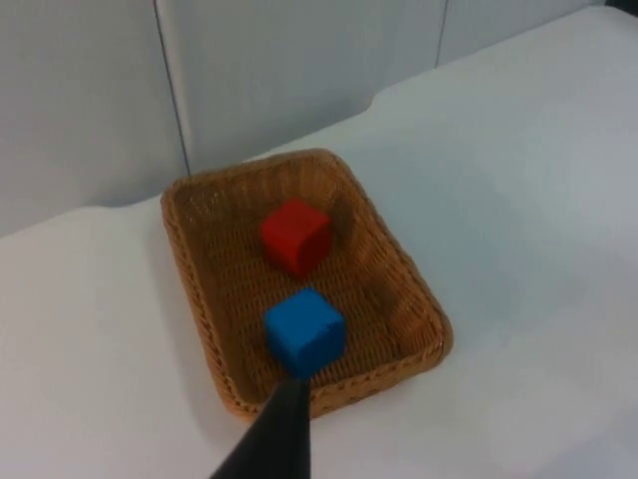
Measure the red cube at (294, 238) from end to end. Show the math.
True size: about 7.0 cm
Edges: (272, 261), (321, 212)
Apparent size = sqrt((321 - 272)^2 + (261 - 212)^2) = 69 px
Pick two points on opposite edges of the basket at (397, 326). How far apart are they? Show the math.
True size: about 19.4 cm
Edges: (194, 315), (401, 250)
Apparent size = sqrt((401 - 194)^2 + (315 - 250)^2) = 217 px
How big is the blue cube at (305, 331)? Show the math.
True size: about 6.9 cm
Edges: (273, 354), (336, 311)
Apparent size = sqrt((336 - 273)^2 + (354 - 311)^2) = 76 px
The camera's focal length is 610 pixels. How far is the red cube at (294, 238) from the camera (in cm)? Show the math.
Distance = focal length * true size / apparent size = 610 * 7.0 / 69 = 61.9 cm
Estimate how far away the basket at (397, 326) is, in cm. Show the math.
Distance = focal length * true size / apparent size = 610 * 19.4 / 217 = 54.5 cm
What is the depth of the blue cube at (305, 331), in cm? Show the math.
Distance = focal length * true size / apparent size = 610 * 6.9 / 76 = 55.4 cm
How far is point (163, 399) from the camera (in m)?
0.528
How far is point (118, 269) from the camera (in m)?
0.628
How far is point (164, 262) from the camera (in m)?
0.635
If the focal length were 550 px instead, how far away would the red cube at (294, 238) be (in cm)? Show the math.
Distance = focal length * true size / apparent size = 550 * 7.0 / 69 = 55.8 cm
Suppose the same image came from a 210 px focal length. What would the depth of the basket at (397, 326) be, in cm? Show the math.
Distance = focal length * true size / apparent size = 210 * 19.4 / 217 = 18.8 cm
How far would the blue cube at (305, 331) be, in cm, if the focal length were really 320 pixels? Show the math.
Distance = focal length * true size / apparent size = 320 * 6.9 / 76 = 29.1 cm
